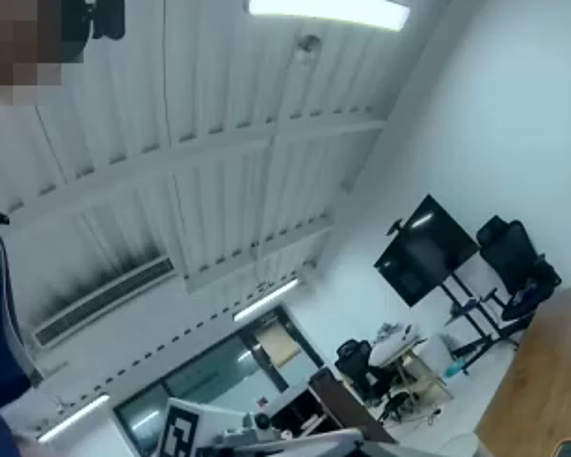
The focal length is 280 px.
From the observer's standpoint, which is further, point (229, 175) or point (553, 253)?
point (229, 175)

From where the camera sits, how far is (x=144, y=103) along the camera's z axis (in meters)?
2.150

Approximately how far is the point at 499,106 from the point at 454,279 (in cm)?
195.3

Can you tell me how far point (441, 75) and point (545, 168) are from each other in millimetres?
1405

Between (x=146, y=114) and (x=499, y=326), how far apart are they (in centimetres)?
401.4

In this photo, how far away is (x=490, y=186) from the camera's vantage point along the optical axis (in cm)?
237.3

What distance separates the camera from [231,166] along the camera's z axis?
9.993ft

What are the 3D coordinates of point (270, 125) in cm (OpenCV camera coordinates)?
(-16.3, -101.6, 287.9)

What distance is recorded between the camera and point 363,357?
3389mm

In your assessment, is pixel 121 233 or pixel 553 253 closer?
pixel 553 253

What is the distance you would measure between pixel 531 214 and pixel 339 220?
2.797 m

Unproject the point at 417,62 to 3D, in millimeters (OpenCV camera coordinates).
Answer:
(1337, -1940, 2865)

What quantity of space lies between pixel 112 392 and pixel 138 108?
432.9cm

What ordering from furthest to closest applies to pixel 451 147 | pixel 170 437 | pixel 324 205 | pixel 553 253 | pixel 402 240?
pixel 324 205 → pixel 402 240 → pixel 451 147 → pixel 553 253 → pixel 170 437

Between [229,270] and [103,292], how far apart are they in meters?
1.659

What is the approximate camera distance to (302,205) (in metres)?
4.100

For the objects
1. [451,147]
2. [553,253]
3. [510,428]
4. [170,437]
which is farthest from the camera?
[451,147]

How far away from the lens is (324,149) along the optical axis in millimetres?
3452

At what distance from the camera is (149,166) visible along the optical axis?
7.875ft

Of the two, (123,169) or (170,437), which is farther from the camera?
(123,169)

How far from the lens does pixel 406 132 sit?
10.250 ft

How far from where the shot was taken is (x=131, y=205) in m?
2.799

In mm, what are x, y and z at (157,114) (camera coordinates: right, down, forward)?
(-1013, -918, 2255)
